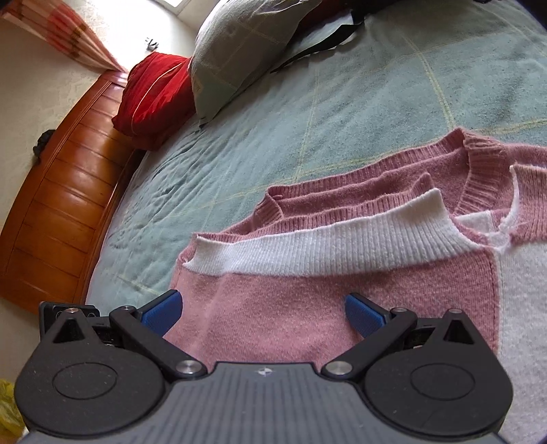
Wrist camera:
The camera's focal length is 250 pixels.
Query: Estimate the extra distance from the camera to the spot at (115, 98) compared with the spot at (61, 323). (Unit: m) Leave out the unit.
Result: 1.144
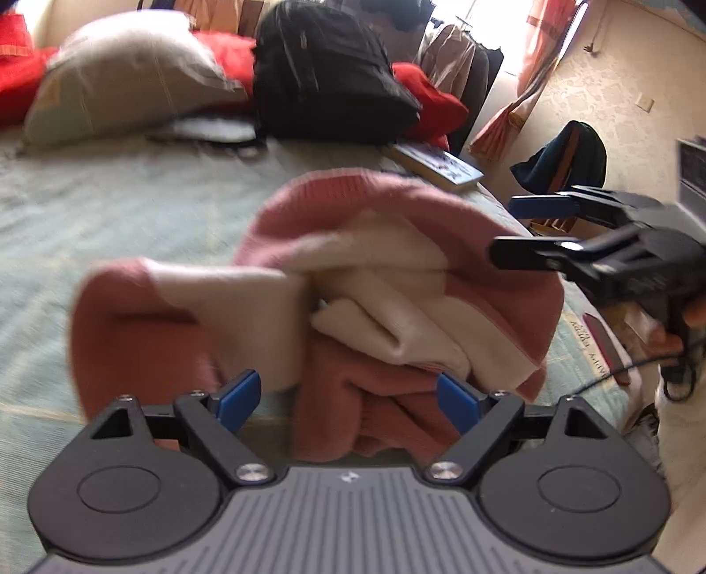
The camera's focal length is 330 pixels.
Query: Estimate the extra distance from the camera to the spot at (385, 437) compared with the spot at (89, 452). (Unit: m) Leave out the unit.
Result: 0.141
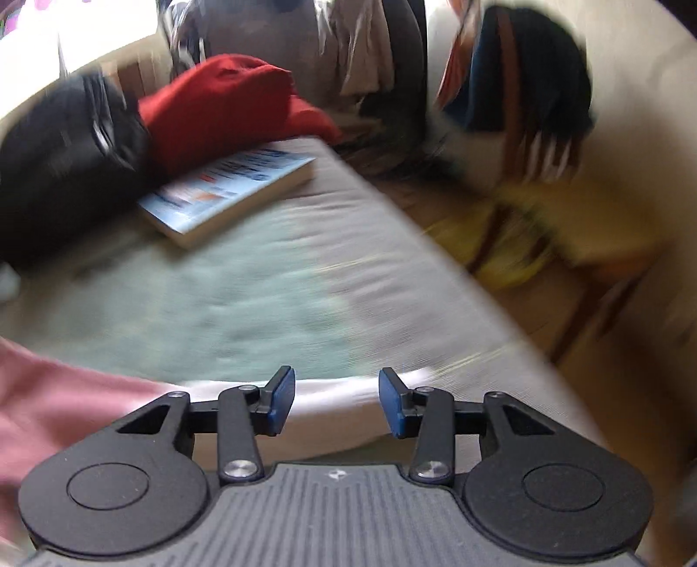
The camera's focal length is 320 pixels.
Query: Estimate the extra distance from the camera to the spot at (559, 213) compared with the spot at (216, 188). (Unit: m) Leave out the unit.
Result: 0.099
